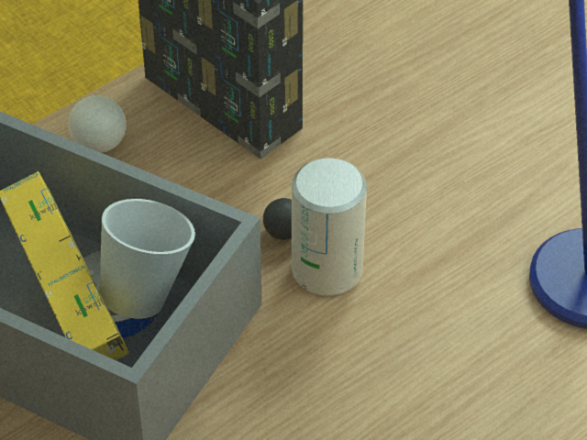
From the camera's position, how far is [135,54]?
2.698m

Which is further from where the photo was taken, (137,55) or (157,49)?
(137,55)

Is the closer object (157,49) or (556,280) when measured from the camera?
(556,280)

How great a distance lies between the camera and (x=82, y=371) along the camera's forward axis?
53.23 inches

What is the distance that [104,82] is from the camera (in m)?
2.656

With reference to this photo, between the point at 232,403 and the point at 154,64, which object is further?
the point at 154,64

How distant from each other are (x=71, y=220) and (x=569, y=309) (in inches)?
18.45

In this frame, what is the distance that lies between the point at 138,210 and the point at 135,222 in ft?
0.038

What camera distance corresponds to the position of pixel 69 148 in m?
1.493

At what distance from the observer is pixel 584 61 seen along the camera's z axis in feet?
4.324

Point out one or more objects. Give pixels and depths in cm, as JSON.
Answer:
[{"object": "can", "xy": [327, 225], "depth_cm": 145.6}, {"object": "ball", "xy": [279, 218], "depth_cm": 155.0}]

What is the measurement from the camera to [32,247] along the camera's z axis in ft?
4.760

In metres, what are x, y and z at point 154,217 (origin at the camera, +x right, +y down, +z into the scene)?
(-0.122, -0.002, 1.466)

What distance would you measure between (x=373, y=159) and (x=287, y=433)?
1.102 ft

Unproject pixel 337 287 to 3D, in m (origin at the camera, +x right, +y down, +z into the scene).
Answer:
(0.040, 0.062, 1.521)

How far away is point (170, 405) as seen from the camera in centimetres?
140.8

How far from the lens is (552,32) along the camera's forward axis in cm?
177.1

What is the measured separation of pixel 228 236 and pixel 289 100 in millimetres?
220
